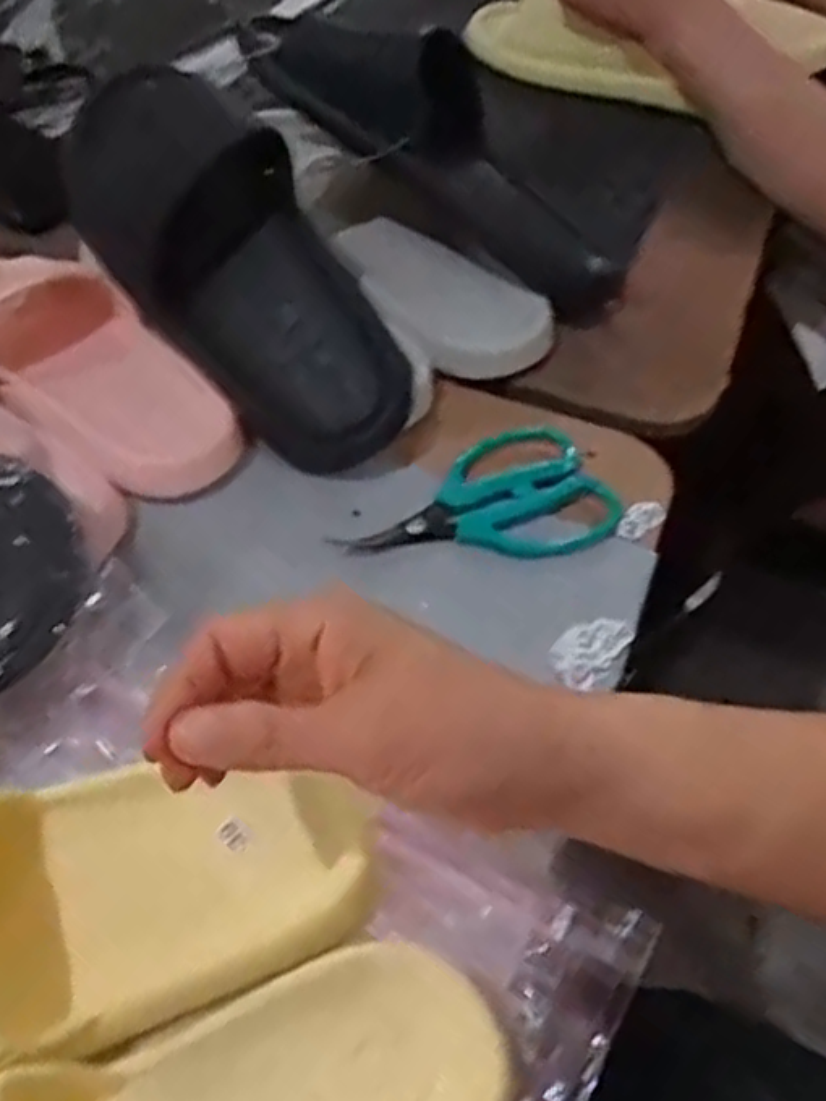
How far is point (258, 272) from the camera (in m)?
0.51
